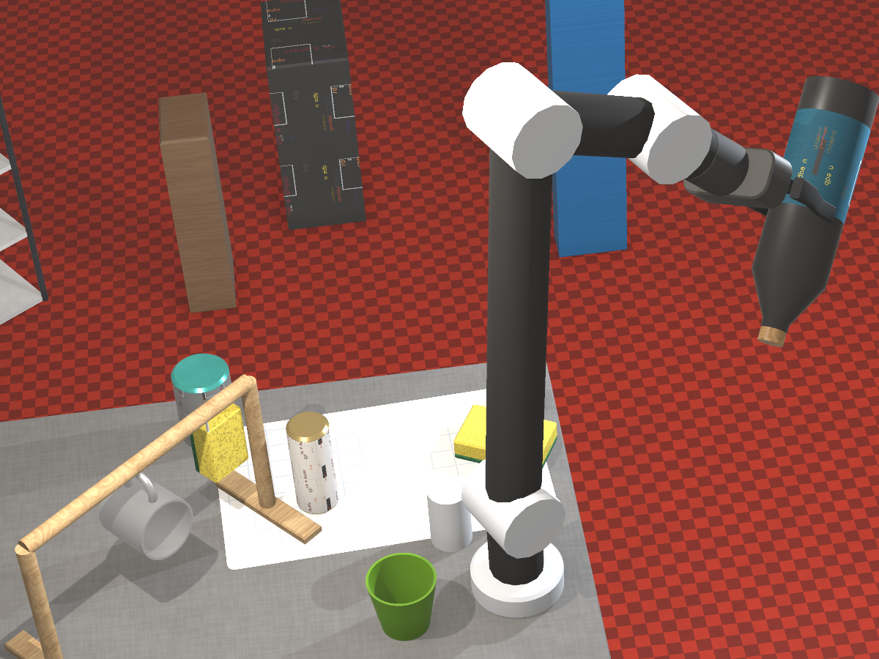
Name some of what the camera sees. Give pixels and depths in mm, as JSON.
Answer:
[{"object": "mug", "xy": [147, 518], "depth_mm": 2603}, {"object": "bottle", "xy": [792, 224], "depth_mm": 2580}]

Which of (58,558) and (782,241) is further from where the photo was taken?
(58,558)

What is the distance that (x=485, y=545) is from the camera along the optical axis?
8.931ft

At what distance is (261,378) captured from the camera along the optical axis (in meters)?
4.202

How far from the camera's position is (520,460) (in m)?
2.540

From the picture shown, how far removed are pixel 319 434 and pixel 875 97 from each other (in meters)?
0.771

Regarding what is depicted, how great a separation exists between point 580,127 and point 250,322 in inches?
83.54

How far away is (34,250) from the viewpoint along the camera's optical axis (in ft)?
14.194

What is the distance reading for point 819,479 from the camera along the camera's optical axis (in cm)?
391.5

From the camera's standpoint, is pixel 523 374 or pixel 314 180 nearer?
pixel 523 374

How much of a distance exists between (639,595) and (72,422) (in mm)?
1159

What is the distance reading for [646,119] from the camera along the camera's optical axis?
93.29 inches

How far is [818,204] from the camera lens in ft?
8.336

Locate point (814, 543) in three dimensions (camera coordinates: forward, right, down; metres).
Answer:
(3.805, 0.631, 0.360)

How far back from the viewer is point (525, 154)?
224.9cm

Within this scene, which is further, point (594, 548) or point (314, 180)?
point (314, 180)

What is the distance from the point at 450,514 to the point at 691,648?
1.052 m

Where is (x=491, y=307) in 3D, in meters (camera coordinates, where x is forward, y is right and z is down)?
(2.420, 0.056, -0.023)
